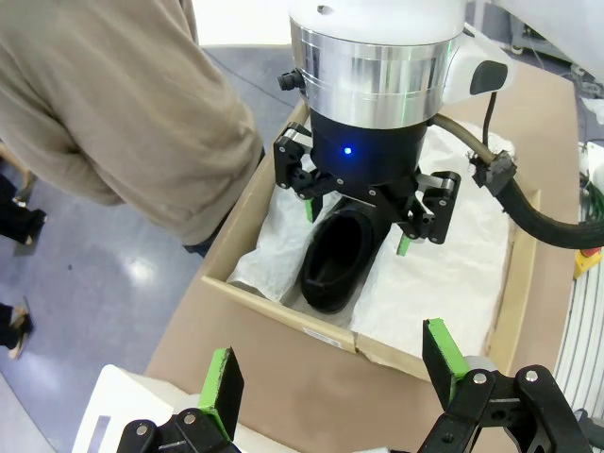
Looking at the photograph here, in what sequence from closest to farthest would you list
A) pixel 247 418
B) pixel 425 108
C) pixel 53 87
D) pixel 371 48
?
pixel 371 48 → pixel 425 108 → pixel 53 87 → pixel 247 418

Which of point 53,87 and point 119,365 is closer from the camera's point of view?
point 53,87

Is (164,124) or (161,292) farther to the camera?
(161,292)

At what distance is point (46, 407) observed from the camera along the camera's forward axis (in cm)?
153.0

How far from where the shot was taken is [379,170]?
20.2cm

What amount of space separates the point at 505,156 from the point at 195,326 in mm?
501

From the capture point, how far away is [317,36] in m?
0.13

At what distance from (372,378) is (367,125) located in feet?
1.27

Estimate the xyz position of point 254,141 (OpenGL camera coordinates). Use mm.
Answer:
(-112, 211, -771)

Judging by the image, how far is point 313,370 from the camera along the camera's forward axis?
466 millimetres

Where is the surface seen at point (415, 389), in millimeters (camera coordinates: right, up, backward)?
(157, -218, -425)

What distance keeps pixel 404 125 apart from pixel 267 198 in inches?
14.74

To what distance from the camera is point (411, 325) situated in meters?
0.38

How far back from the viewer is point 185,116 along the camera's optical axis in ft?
1.83

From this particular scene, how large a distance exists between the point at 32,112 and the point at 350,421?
2.011ft

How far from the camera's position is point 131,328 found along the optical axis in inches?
63.97

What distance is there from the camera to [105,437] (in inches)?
14.91

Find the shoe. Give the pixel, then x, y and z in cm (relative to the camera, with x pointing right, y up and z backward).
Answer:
(335, 262), at (4.7, -4.4, -48.5)
